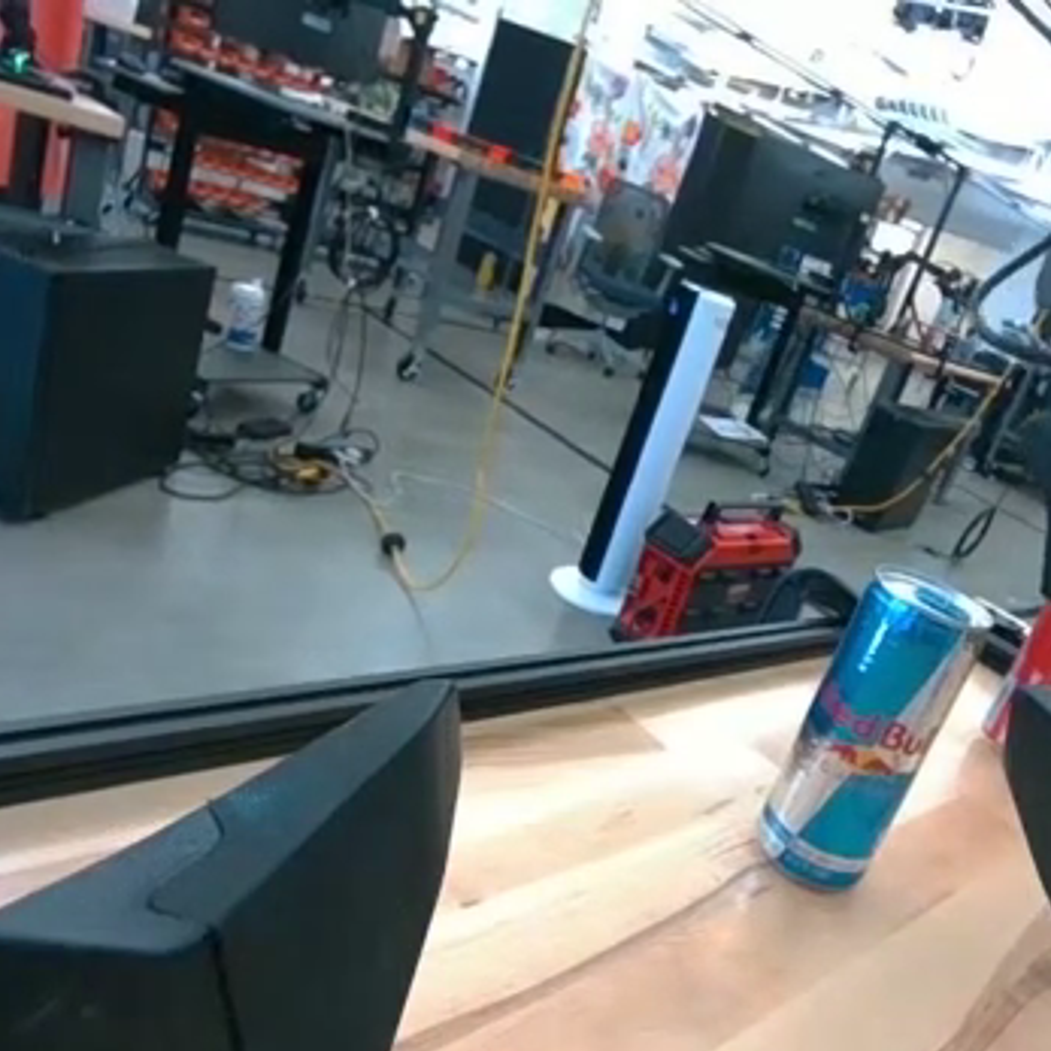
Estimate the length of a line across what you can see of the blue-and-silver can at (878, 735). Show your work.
Physical span ~ 4.9 cm
Edge pixels: (814, 703), (925, 758)
Apparent span = sqrt((925 - 814)**2 + (758 - 703)**2) = 124 px
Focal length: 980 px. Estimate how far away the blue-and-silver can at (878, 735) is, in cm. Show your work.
Distance = focal length * physical span / apparent span = 980 * 4.9 / 124 = 38.7 cm
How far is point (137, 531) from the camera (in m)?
2.192
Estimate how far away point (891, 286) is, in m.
4.552
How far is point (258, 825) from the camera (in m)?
0.071
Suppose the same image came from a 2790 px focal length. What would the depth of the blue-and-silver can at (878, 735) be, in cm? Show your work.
Distance = focal length * physical span / apparent span = 2790 * 4.9 / 124 = 110.3 cm
